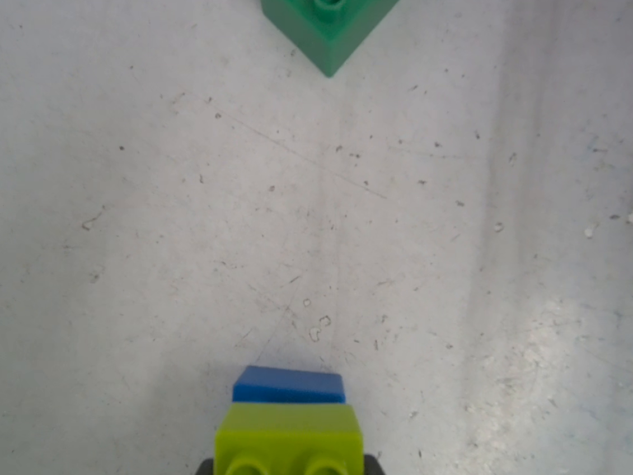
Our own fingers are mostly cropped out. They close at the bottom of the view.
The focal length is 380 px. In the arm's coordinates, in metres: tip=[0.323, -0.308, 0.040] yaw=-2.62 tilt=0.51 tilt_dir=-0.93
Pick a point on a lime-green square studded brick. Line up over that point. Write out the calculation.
Lime-green square studded brick: pixel (287, 450)
Where the gripper would land: (286, 472)
Error right in the picture ≈ 0.003 m
Error up in the picture ≈ 0.015 m
Picture right, in the arm's axes = (cos(yaw), sin(yaw)) = (cos(-2.62), sin(-2.62)) = (-0.867, -0.498)
Picture up, in the arm's axes = (-sin(yaw), cos(yaw)) = (0.498, -0.867)
Move = error right · picture right + error up · picture up = 0.003 · (-0.867, -0.498) + 0.015 · (0.498, -0.867) = (0.005, -0.014) m
Goal = tip + move = (0.323, -0.308) + (0.005, -0.014) = (0.328, -0.322) m
Length of the move = √(0.005² + (-0.014)²) = 0.015 m
Lined up already (within 0.02 m)? 0.015 < 0.02, so yes
